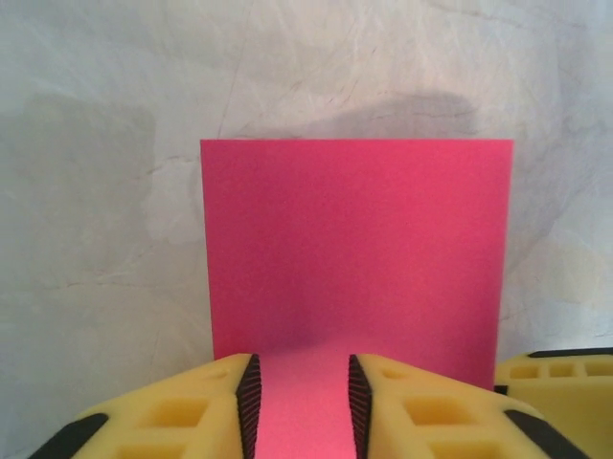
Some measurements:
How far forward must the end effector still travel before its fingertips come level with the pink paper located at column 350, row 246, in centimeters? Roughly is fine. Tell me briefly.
2 cm forward.
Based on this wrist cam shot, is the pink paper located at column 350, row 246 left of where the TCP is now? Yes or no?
no
